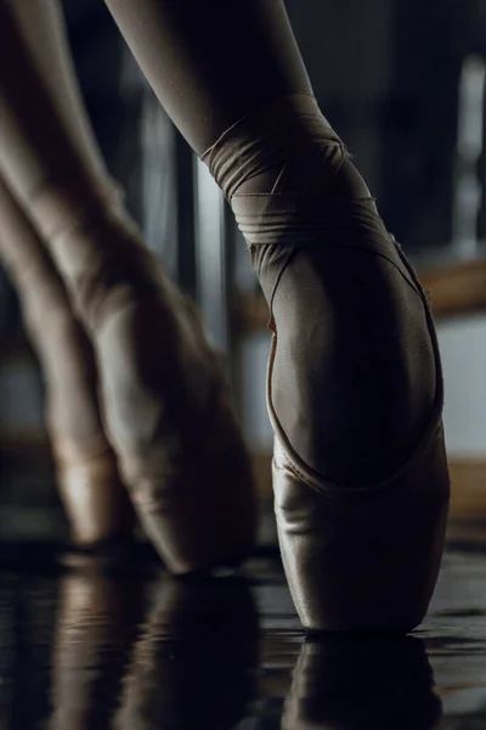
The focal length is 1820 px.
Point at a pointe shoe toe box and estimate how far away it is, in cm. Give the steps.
Position in the image: (363, 543)
Edge pixels: (293, 596), (448, 482)
Apparent size = sqrt((448 - 293)^2 + (596 - 482)^2) = 192 px
True size: about 9.0 cm
Depth = focal length * true size / apparent size = 1820 * 9.0 / 192 = 85.3 cm
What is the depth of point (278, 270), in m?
0.865
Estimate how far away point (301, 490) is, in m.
0.851
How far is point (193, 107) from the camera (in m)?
0.864
